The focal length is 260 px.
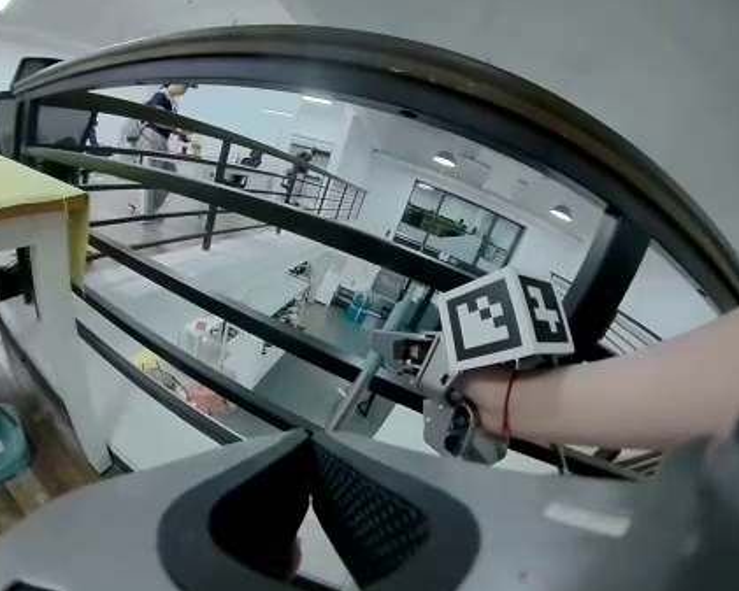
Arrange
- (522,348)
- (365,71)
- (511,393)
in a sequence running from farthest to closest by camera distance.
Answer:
(365,71) → (511,393) → (522,348)

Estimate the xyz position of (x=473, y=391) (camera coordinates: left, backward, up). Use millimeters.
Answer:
(-89, -219, -80)

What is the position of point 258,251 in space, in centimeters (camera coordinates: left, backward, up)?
(100.1, -226.9, 41.5)

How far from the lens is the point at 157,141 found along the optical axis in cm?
180.6

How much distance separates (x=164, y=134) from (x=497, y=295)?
3.065 metres

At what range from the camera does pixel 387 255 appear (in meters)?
0.318

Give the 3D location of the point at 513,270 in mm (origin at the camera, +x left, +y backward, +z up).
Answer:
(-107, -195, 18)

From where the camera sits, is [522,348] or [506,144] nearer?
[522,348]

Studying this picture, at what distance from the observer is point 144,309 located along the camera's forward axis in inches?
42.51

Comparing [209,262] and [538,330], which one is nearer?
[538,330]

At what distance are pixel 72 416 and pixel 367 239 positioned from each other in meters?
0.713

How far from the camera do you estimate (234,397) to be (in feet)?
1.455

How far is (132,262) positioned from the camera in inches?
14.82

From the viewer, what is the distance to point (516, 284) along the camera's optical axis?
191 millimetres

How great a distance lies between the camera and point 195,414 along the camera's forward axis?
518 mm

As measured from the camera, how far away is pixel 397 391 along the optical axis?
0.373m

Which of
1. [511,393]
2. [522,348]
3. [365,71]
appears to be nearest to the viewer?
[522,348]

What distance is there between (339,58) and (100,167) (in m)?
0.498

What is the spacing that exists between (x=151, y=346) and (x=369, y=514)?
594 millimetres

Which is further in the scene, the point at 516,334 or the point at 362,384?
the point at 362,384

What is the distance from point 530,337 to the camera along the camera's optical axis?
6.90 inches

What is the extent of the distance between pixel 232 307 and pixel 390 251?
256mm

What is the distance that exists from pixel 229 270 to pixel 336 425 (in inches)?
72.61
